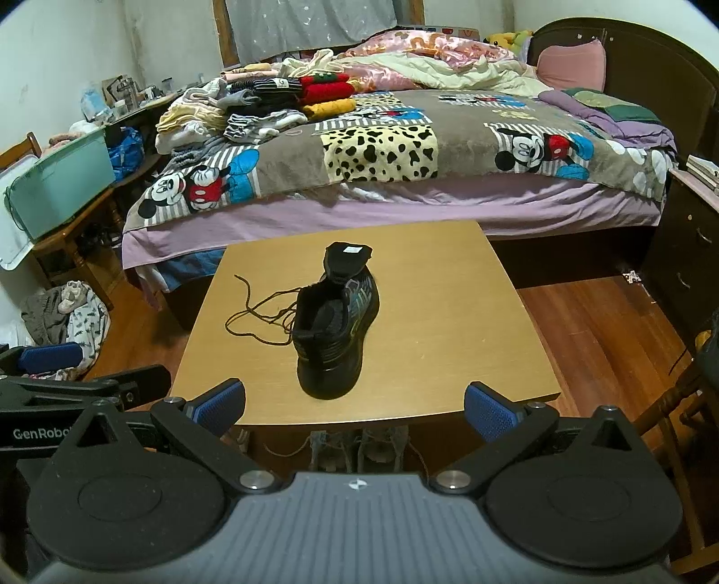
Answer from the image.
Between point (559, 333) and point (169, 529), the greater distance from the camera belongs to point (559, 333).
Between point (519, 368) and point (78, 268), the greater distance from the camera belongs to point (78, 268).
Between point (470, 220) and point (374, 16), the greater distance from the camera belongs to point (374, 16).
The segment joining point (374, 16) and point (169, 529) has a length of 265 cm.
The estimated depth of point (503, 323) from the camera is 54 cm.
